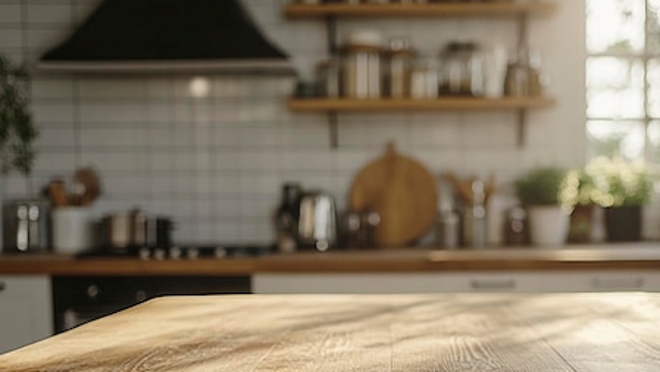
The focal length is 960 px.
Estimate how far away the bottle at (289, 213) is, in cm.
379.7
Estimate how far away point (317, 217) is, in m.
3.725
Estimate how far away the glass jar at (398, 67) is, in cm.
369.5
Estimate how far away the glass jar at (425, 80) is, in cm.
368.6
